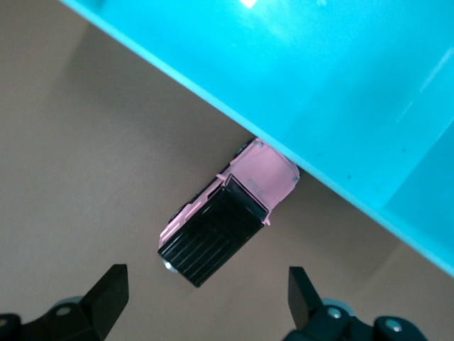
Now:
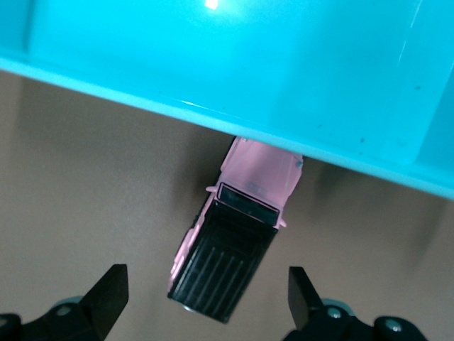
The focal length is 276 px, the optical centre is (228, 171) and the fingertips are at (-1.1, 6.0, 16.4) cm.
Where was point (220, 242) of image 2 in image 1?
[215, 221]
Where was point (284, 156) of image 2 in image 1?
[286, 169]
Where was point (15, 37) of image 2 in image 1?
out of view
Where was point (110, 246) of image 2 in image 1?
[112, 197]
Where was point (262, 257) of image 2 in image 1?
[244, 243]
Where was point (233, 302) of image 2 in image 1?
[209, 271]
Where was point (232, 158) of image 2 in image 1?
[244, 157]
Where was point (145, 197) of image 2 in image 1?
[158, 165]
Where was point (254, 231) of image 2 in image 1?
[245, 220]
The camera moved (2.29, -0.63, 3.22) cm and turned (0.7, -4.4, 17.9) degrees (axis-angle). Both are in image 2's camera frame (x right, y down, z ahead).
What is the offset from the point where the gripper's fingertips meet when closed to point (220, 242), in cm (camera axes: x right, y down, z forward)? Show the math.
Same point in image 1: (215, 221)
Lens distortion: small
With the camera's turn undone = (215, 221) rotated by (-0.7, 4.4, -17.9) degrees = (252, 223)
Parallax in x = 252 - 220 = 32 px
Pixels from centre = 252 - 228 = 24 px
Depth = (focal length * move right - pixels from centre * move ahead) / parallax = (276 * 2.29 - 24 * 3.22) / 32 = (632.04 - 77.28) / 32 = 554.76 / 32 = 17.3 cm
Right of the camera = (x - centre x) * depth / focal length = (220 - 228) * 17.3 / 276 = -0.5 cm
Down from the camera = (y - centre y) * depth / focal length = (242 - 171) * 17.3 / 276 = 4.5 cm
Offset = (right, down, depth) - fingertips = (-0.5, 4.5, 17.3) - (-1.1, 6.0, 16.4) = (0.6, -1.5, 0.9) cm
Is that point where the fingertips would close? maybe
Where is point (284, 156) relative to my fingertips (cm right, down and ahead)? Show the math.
Same point in image 1: (286, 169)
Lens distortion: small
With the camera's turn undone = (286, 169) rotated by (-0.7, 4.4, -17.9) degrees = (305, 151)
Parallax in x = 305 - 284 = 21 px
Pixels from centre = 305 - 228 = 77 px
Depth = (focal length * move right - pixels from centre * move ahead) / parallax = (276 * 2.29 - 77 * 3.22) / 21 = (632.04 - 247.94) / 21 = 384.1 / 21 = 18.3 cm
Right of the camera = (x - centre x) * depth / focal length = (284 - 228) * 18.3 / 276 = 3.7 cm
Down from the camera = (y - centre y) * depth / focal length = (156 - 171) * 18.3 / 276 = -1.0 cm
Offset = (right, down, depth) - fingertips = (3.7, -1.0, 18.3) - (-1.1, 6.0, 16.4) = (4.8, -7.0, 1.9) cm
Is that point where the fingertips would close? no
